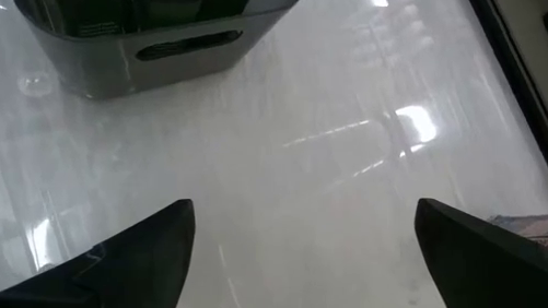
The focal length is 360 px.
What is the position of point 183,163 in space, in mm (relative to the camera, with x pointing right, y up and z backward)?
(-58, -6, -229)

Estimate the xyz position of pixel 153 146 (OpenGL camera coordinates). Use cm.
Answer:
(-7.5, 0.4, -22.4)

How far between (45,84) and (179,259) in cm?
17.5

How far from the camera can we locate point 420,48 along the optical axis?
34.7 centimetres

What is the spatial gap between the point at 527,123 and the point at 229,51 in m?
0.349

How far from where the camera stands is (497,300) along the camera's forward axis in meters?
0.074

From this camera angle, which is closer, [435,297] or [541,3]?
[435,297]

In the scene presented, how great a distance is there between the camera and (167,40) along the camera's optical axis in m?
0.171

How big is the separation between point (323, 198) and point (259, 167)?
0.174 ft

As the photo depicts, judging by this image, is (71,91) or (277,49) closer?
(71,91)

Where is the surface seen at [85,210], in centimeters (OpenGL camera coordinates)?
(-10.6, -3.2, -20.0)

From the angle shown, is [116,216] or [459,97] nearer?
[116,216]

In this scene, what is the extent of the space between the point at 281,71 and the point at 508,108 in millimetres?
266

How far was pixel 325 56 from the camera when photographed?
298 mm

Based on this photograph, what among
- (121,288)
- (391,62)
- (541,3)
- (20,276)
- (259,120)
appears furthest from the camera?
(541,3)

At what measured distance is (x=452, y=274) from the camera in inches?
3.50

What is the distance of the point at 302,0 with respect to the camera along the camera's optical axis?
0.305 m

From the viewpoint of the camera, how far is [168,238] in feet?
0.272

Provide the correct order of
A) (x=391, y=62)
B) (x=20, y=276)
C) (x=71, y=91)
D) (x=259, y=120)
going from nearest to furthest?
(x=20, y=276) → (x=71, y=91) → (x=259, y=120) → (x=391, y=62)

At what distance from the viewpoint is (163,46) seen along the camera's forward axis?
179 mm

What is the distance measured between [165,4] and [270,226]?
5.80 inches

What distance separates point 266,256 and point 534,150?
328 mm

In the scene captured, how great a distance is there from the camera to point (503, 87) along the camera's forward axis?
384 mm
